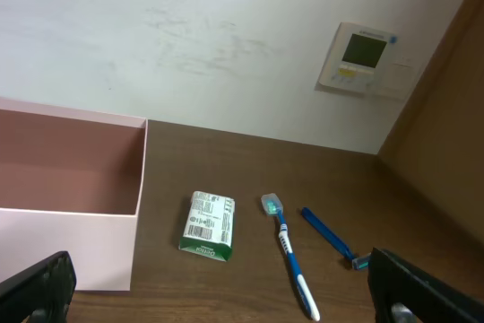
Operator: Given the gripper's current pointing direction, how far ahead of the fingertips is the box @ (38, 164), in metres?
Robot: 0.283 m
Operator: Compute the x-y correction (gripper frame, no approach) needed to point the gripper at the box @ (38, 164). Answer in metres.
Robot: Left by 0.241 m, down by 0.098 m
